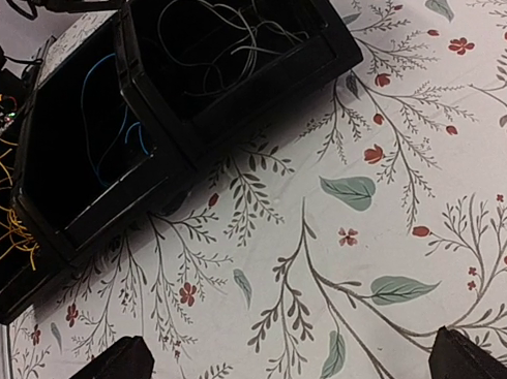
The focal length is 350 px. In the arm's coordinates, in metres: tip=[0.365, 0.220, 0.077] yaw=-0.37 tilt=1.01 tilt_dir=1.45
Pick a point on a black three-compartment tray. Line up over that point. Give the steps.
Black three-compartment tray: pixel (136, 75)
Spot straight below the gripper: (344, 356)
Error right in the image ≈ -0.088 m
Error up in the image ≈ 0.145 m
Image right, in the arm's axes = (cos(yaw), sin(yaw)) = (cos(-0.37), sin(-0.37)) = (0.932, -0.362)
Image up, in the arm's axes = (-sin(yaw), cos(yaw)) = (0.362, 0.932)
Move = error right × image right + error up × image up = -0.088 × (0.932, -0.362) + 0.145 × (0.362, 0.932) = (-0.030, 0.167) m
Target = tip + move = (0.365, 0.220) + (-0.030, 0.167) = (0.335, 0.387) m
Distance to move = √((-0.030)² + 0.167²) = 0.170 m
Lined up before moving (within 0.02 m)? 0.170 ≥ 0.02, so no
